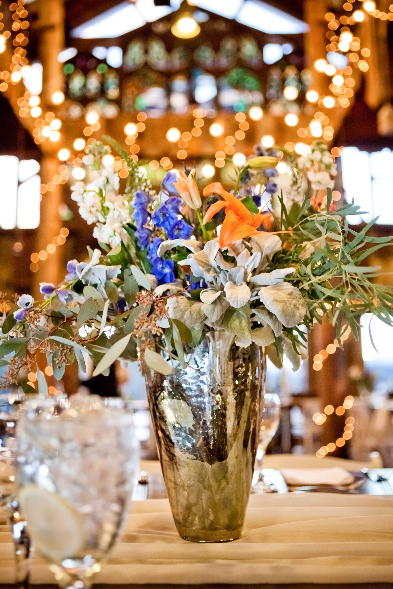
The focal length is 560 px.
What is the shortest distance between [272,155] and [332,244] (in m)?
0.22

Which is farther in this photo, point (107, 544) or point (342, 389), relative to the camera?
point (342, 389)

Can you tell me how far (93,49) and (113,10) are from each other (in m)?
0.66

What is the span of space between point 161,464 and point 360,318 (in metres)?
0.34

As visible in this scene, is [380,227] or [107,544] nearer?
[107,544]

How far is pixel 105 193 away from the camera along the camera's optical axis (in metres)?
0.81

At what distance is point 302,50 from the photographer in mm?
7402

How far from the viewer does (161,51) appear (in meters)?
7.53

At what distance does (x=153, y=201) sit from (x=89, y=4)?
25.8 ft

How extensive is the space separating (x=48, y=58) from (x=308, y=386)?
4.75 metres

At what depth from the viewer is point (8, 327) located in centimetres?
74

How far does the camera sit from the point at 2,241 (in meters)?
6.32

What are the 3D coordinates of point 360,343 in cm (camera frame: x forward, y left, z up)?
(661, -193, -58)

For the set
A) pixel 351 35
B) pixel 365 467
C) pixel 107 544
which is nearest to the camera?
pixel 107 544

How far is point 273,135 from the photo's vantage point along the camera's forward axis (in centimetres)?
617

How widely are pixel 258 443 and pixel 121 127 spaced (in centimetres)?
597

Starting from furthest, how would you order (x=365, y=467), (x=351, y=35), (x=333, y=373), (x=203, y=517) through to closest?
(x=333, y=373), (x=351, y=35), (x=365, y=467), (x=203, y=517)

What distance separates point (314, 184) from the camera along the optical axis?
2.90 feet

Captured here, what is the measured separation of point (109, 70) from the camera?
741 cm

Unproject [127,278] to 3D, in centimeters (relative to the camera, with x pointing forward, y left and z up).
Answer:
(70, 9, 2)

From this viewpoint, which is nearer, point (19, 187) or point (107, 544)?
point (107, 544)

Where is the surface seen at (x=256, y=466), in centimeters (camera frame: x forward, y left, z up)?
(112, -12, -34)

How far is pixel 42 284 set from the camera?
2.66 ft
